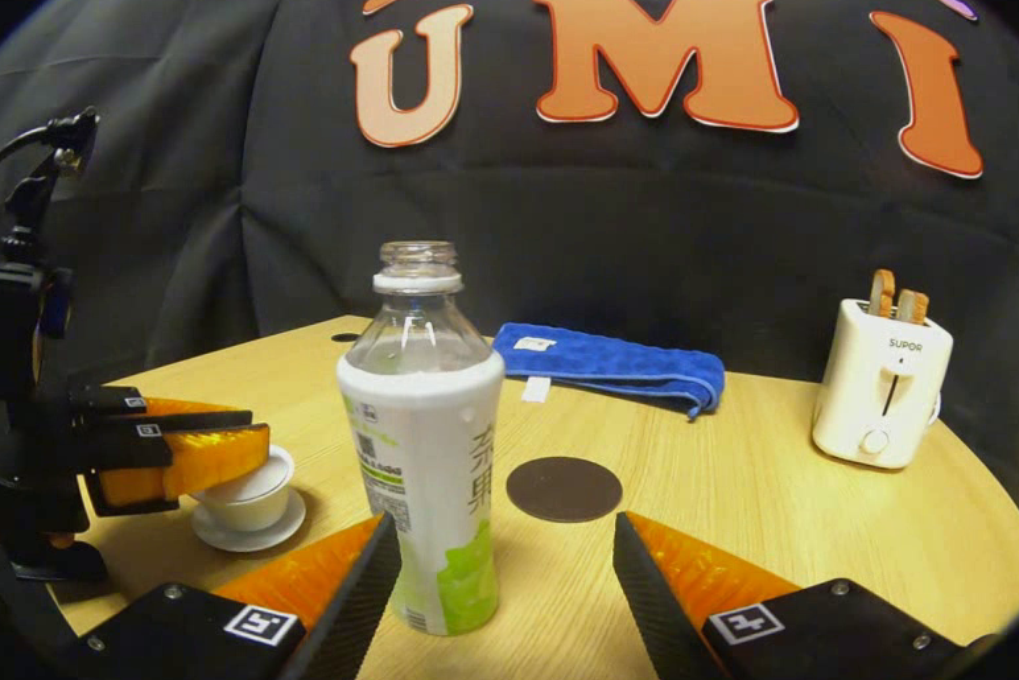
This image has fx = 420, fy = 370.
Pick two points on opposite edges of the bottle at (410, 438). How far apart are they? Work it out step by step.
Actual span ≈ 4.8 cm
Opposite edges: (354, 438), (494, 438)
Span in pixels = 494 − 354 = 140 px
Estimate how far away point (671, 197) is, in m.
0.465
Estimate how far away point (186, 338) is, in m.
0.792
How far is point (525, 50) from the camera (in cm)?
46.4
